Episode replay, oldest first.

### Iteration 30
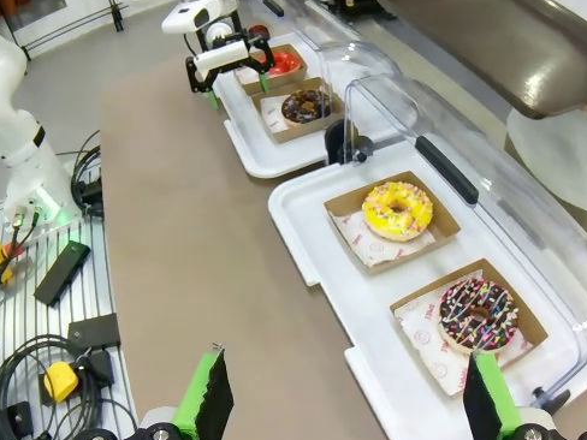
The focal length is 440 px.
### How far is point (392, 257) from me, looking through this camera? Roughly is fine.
55 cm

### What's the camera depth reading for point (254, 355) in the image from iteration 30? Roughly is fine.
50 cm

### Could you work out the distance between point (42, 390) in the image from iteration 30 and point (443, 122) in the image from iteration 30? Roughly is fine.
75 cm


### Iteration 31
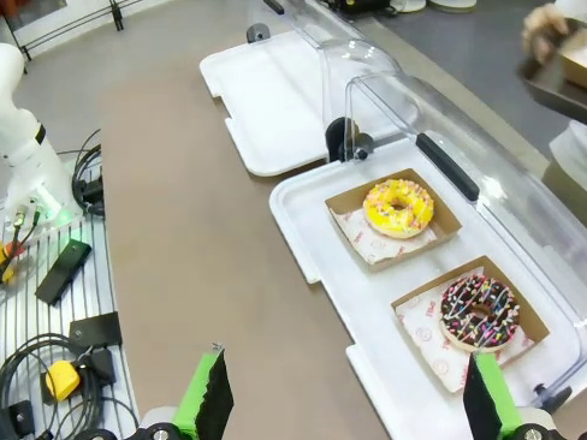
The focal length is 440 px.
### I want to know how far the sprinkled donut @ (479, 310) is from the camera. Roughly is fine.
44 cm

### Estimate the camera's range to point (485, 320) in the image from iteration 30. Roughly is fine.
44 cm

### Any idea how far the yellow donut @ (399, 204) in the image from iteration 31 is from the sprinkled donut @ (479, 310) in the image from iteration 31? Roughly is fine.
19 cm

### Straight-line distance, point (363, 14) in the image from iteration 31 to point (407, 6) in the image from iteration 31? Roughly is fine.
32 cm

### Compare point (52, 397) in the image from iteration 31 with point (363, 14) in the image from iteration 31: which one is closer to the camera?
point (52, 397) in the image from iteration 31

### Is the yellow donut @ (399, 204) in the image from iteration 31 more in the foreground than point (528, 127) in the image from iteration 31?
yes

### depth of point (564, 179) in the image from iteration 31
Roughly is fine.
67 cm

